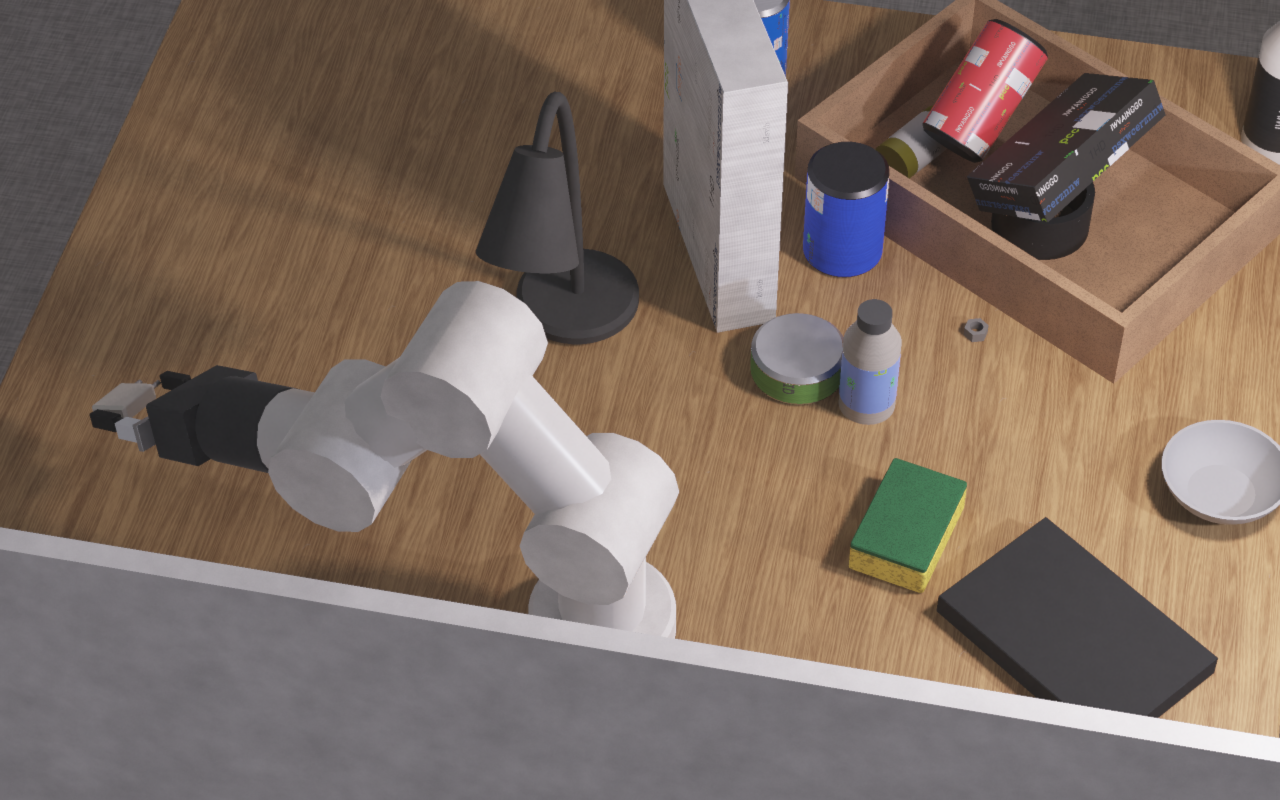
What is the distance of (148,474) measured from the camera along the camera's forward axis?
2.397 m

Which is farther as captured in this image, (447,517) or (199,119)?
(199,119)

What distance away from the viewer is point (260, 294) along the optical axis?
2535 millimetres

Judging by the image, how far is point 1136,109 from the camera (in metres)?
2.520

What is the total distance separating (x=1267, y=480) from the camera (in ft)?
7.785

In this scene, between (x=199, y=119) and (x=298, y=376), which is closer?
(x=298, y=376)

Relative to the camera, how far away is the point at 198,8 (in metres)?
2.792

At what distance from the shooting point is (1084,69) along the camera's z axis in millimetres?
2632

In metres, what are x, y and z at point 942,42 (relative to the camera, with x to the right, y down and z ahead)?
(0.295, -0.348, 2.684)

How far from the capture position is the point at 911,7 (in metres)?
4.046

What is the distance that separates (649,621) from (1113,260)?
2.012 ft

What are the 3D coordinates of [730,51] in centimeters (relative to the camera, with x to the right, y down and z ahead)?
(7.6, -29.2, 231.0)

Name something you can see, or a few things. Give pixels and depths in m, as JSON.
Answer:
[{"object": "nut", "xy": [974, 334], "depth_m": 2.486}, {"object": "bowl", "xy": [1223, 471], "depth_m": 2.390}]

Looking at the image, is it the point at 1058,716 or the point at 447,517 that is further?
the point at 447,517

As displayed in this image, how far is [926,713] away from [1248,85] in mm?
967

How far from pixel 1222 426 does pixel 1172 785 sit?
46.8 centimetres

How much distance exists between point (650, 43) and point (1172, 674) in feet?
2.916

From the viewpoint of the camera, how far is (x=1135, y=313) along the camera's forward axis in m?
2.415
